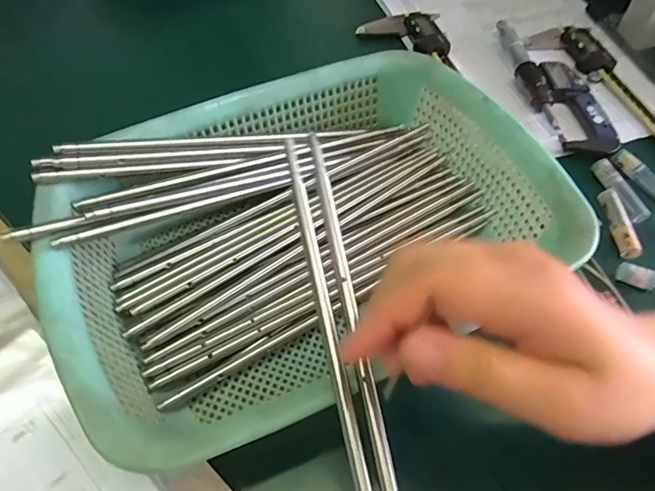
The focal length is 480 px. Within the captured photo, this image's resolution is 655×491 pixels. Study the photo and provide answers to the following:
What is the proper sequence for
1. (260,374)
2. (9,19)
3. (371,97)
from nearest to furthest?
(260,374) < (371,97) < (9,19)

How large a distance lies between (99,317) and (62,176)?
90 mm

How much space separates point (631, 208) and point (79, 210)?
39.6 centimetres

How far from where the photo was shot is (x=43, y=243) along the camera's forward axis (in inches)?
10.29

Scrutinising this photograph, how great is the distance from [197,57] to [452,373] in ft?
2.342

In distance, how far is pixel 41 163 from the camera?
0.285 meters

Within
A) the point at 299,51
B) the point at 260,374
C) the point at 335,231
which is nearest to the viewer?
the point at 335,231

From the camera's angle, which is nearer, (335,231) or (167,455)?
(167,455)

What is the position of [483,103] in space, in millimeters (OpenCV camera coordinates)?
(109, -99, 333)

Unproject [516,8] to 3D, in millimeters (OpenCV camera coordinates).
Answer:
(208, -261, 527)

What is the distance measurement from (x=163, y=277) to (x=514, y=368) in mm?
229

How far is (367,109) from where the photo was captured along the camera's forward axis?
38.6 centimetres

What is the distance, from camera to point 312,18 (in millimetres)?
726

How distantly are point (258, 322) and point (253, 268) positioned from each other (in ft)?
0.123

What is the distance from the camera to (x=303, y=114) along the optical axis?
1.202 ft

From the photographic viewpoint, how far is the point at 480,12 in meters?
0.522

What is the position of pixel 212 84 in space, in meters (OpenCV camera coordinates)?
(-0.181, -0.253, 0.751)

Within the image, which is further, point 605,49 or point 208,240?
point 605,49

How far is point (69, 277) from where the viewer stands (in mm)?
263

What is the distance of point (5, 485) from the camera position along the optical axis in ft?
0.785

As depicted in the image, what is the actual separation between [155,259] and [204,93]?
0.497 m

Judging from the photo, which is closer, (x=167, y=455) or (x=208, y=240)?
(x=167, y=455)

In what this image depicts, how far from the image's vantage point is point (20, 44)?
0.515 metres
